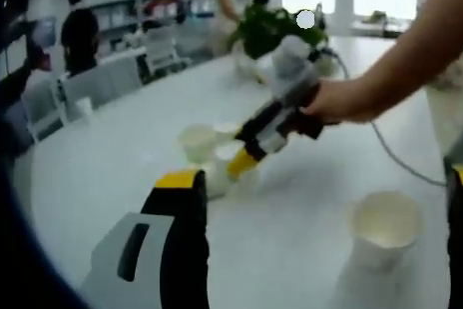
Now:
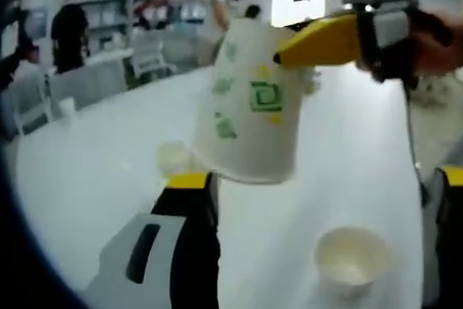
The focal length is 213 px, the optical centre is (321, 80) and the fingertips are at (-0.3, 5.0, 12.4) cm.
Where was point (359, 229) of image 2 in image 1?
[392, 193]
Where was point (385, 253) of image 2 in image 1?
[418, 215]
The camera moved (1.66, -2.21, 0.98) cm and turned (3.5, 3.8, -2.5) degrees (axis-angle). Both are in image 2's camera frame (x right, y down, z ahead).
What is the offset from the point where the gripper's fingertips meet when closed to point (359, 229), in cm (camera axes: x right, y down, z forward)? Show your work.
Same point in image 1: (392, 193)
Lens distortion: too large to triangulate
Depth ≈ 17.8 cm
Right of the camera ≈ 3.9 cm
Down from the camera ≈ 15.2 cm
From the fingertips = (right, down, depth) - fingertips = (3.9, 15.2, 17.8) - (-0.3, 5.0, 12.4) = (4.2, 10.2, 5.4) cm
Between the fingers? no
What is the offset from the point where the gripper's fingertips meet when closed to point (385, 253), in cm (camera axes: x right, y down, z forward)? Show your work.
Same point in image 1: (418, 215)
Lens distortion: too large to triangulate
Depth ≈ 14.8 cm
Right of the camera ≈ 6.1 cm
Down from the camera ≈ 16.5 cm
From the fingertips = (right, down, depth) - fingertips = (6.1, 16.5, 14.8) - (-0.3, 5.0, 12.4) = (6.4, 11.5, 2.4) cm
Between the fingers? no
